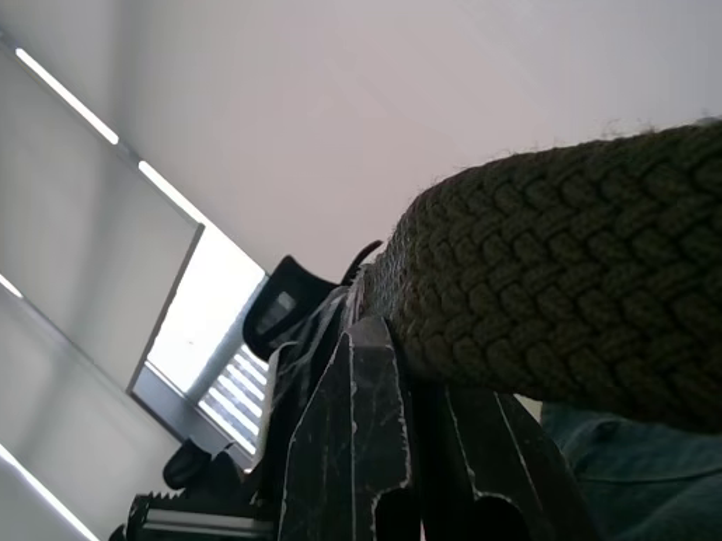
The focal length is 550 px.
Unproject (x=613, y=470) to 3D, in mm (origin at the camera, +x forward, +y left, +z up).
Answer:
(304, -141, -112)

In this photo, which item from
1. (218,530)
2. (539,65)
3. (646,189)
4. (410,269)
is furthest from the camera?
(539,65)

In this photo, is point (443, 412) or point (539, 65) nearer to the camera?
point (443, 412)

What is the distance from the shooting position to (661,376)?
55 millimetres

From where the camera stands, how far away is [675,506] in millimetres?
245

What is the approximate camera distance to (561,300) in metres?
0.06

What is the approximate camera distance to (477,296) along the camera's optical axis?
6.6 centimetres

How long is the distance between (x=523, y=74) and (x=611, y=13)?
0.556ft

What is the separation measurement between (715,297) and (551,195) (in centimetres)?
2.0

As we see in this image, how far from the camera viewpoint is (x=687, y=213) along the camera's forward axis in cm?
5.5

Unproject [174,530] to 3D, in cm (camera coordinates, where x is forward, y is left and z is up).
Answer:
(15.5, 5.3, -7.4)

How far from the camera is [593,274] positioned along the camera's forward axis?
0.193ft

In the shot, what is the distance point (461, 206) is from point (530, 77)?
95.0cm

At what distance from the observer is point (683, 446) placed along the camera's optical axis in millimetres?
276

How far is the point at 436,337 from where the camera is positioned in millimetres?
70

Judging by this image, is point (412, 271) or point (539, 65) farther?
point (539, 65)

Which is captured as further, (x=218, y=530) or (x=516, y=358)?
(x=218, y=530)

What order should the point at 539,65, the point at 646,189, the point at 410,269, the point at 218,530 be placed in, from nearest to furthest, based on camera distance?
the point at 646,189 → the point at 410,269 → the point at 218,530 → the point at 539,65

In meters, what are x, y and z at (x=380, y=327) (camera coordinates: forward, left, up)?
(0.086, -0.003, -0.009)

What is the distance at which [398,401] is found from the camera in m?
0.07

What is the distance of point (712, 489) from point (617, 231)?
237 millimetres

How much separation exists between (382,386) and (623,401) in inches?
1.11
